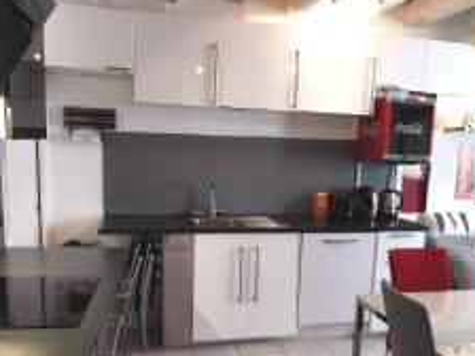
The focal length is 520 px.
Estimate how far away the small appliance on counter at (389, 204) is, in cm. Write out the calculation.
Edge pixels: (389, 187), (389, 220)
Real span: about 24.9 cm
Apparent span = 220 - 187 = 33 px
Depth = focal length * real span / apparent span = 520 * 24.9 / 33 = 392.4 cm
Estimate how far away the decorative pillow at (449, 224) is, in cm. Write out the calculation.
Edge pixels: (429, 228), (470, 225)
Real span: about 33.5 cm
Apparent span = sqrt((470 - 429)^2 + (228 - 225)^2) = 41 px
Depth = focal length * real span / apparent span = 520 * 33.5 / 41 = 424.9 cm
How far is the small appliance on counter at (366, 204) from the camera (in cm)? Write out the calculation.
Edge pixels: (366, 186), (366, 218)
Real span: about 24.4 cm
Apparent span = 218 - 186 = 32 px
Depth = focal length * real span / apparent span = 520 * 24.4 / 32 = 396.5 cm
